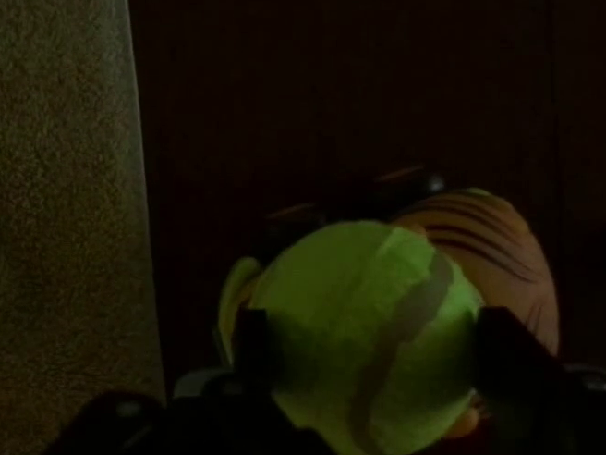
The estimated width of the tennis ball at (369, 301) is 0.049 meters.
